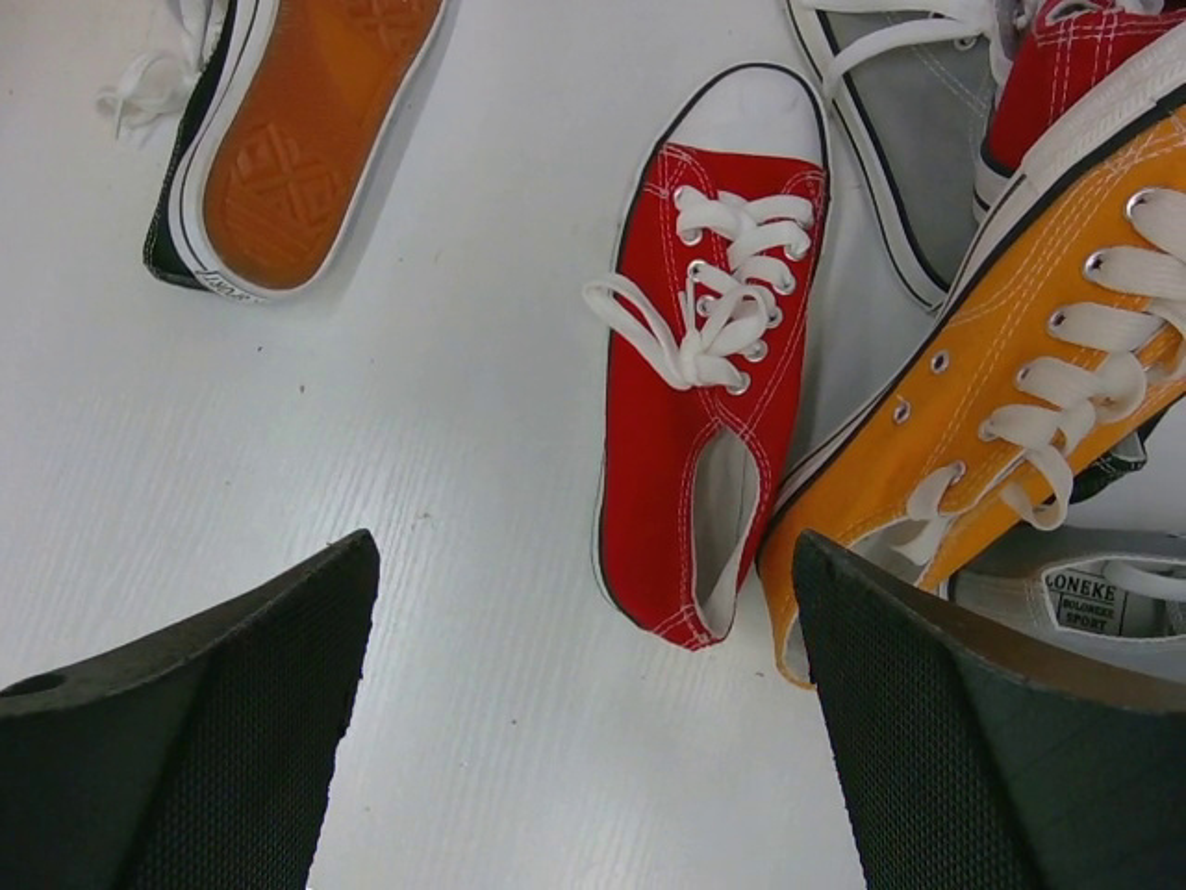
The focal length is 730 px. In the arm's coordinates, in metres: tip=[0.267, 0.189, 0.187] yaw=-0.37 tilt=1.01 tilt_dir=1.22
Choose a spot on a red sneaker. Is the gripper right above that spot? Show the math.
Red sneaker: at (714, 369)
Where the gripper would land: (590, 552)
Gap right in the picture: about 0.047 m
Gap up in the picture: about 0.069 m
Picture right, in the arm's axes = (cos(yaw), sin(yaw)) = (cos(-0.37), sin(-0.37)) = (0.932, -0.362)
Picture up, in the arm's axes = (-sin(yaw), cos(yaw)) = (0.362, 0.932)
Move = gap right * picture right + gap up * picture up = 0.047 * (0.932, -0.362) + 0.069 * (0.362, 0.932) = (0.069, 0.047) m
New position = tip + move = (0.267, 0.189) + (0.069, 0.047) = (0.336, 0.236) m
Length of the move = sqrt(0.069^2 + 0.047^2) = 0.083 m
Lined up (within 0.02 m)? 0.083 >= 0.02, so no
